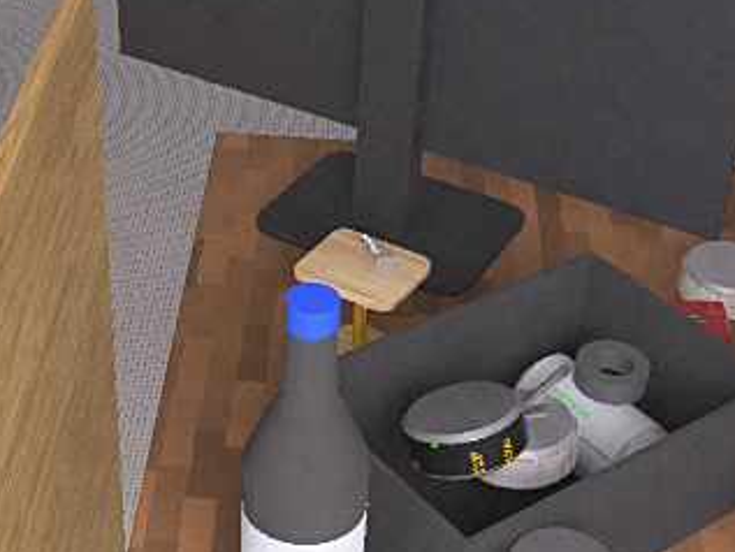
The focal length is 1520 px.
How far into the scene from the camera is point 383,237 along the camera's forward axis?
4.651 ft

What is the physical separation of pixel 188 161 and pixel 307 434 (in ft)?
6.75

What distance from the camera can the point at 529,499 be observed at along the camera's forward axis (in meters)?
1.15

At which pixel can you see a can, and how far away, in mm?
(464,430), 1019 mm

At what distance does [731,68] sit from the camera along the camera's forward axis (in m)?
1.21

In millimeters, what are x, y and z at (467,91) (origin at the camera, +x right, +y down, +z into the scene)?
(87, -160, 1338)

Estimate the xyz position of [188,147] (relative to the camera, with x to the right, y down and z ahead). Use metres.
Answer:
(-0.337, -0.243, 2.913)

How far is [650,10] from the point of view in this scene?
1.22 meters

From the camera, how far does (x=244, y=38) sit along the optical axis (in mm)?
1427

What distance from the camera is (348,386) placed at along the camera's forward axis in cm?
110.4

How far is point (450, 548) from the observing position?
950mm

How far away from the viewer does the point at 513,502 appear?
114.2cm
